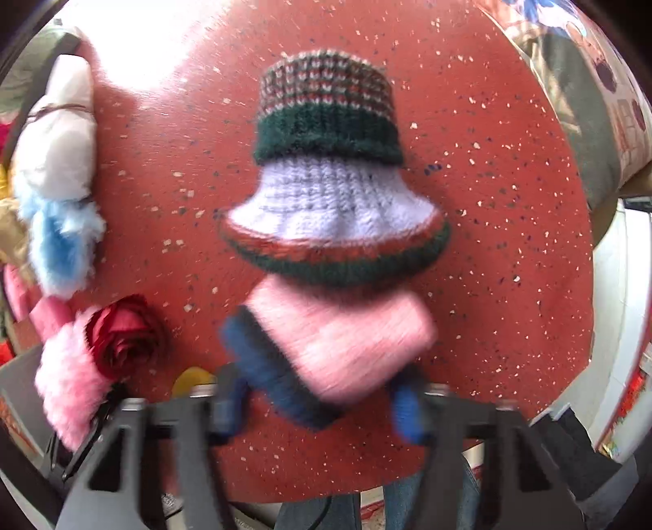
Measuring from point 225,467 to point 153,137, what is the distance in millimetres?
267

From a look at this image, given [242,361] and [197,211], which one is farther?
[197,211]

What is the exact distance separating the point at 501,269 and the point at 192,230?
180 millimetres

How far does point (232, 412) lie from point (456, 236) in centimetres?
13.2

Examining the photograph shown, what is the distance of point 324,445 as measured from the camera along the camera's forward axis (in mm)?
157

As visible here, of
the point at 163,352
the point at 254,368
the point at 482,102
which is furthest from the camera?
the point at 163,352

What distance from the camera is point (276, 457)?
0.162m

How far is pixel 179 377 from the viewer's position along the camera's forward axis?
14.2 centimetres

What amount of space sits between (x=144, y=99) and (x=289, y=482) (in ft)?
1.054

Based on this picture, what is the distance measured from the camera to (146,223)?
12.0 cm

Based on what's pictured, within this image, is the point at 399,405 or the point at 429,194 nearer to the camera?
the point at 399,405

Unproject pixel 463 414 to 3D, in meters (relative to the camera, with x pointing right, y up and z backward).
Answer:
(0.049, -0.046, -0.066)

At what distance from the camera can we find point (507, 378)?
143mm

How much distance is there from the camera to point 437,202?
116 mm

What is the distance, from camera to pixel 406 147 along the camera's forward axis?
0.109m

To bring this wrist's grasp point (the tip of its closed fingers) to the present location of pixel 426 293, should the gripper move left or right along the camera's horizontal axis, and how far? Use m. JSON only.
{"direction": "right", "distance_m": 0.058}

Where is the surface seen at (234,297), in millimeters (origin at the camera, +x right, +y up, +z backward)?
(-46, -10, -130)

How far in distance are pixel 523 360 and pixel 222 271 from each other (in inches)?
8.72

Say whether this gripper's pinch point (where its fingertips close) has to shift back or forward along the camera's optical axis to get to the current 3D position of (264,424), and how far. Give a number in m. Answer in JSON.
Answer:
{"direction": "forward", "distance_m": 0.024}

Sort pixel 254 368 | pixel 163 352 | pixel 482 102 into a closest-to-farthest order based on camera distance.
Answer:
pixel 254 368
pixel 482 102
pixel 163 352

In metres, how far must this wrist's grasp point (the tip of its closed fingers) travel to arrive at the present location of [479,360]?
0.110

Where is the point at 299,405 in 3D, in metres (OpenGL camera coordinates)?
(-0.006, -0.039, -0.069)

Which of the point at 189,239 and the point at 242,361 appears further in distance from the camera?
the point at 189,239

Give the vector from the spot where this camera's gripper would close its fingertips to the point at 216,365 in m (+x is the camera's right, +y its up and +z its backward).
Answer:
(-0.066, -0.019, -0.012)

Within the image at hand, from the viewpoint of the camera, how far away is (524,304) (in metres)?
0.128

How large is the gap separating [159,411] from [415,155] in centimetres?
15.8

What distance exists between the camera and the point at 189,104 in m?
0.103
